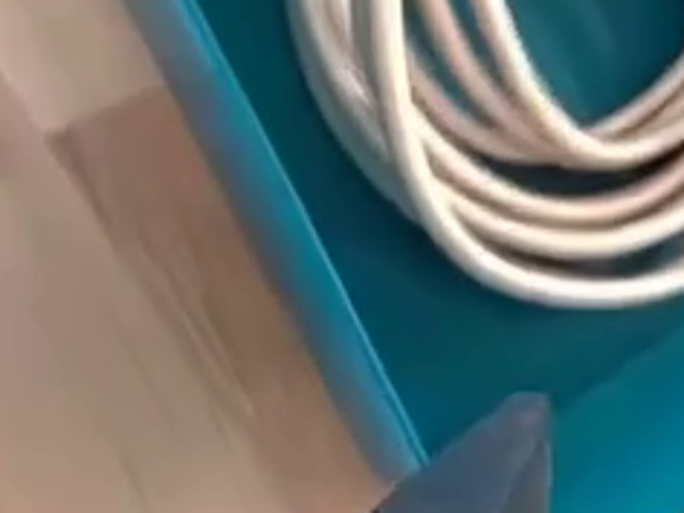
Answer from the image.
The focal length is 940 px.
[request] Quick one: depth of the surface at column 323, row 447? I need it in mm.
[reply] 225
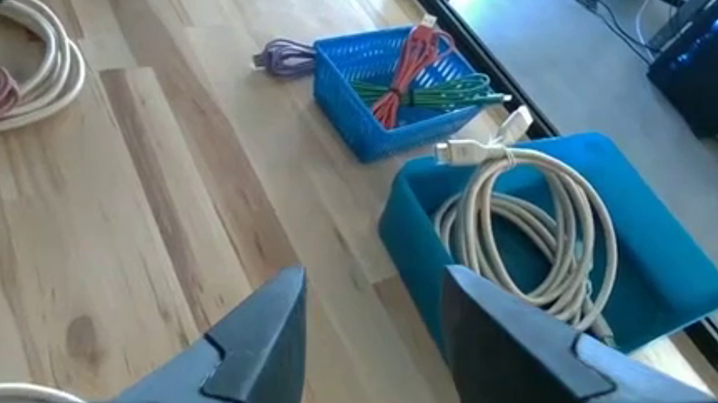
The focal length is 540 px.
[request] Quick one: depth of the surface at column 515, row 272? I need it in mm.
[reply] 467
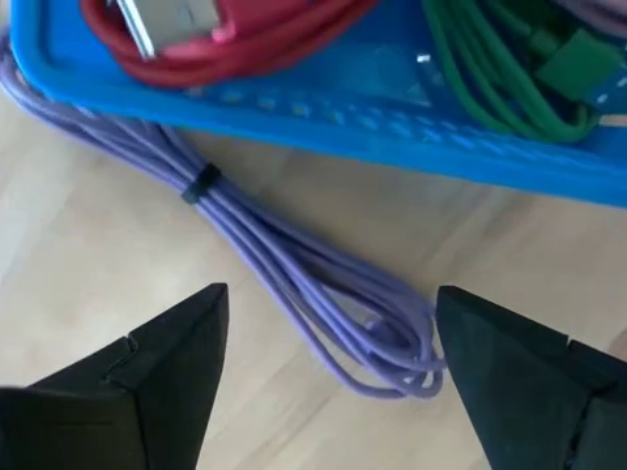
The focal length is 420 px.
[request] Quick one: depth of the surface at column 250, row 157? I need it in mm.
[reply] 131
